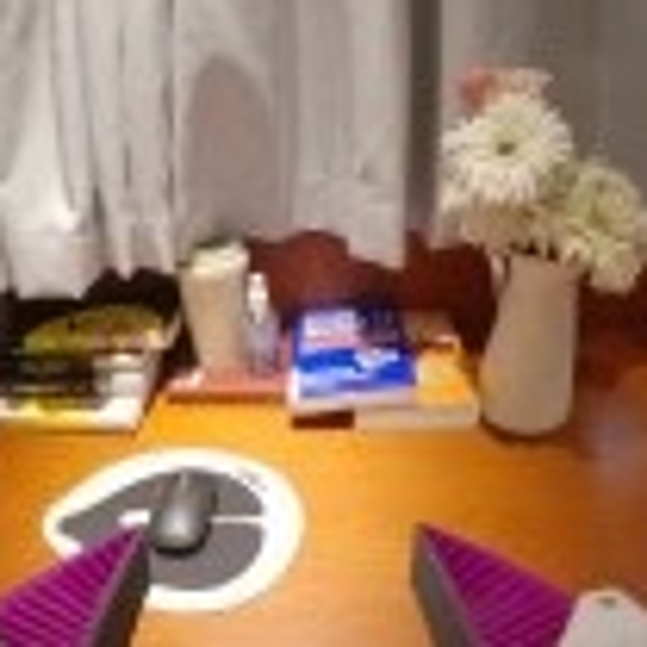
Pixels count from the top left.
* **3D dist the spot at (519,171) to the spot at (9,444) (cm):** 64.9
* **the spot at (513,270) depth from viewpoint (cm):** 56.8
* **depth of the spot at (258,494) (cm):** 53.4
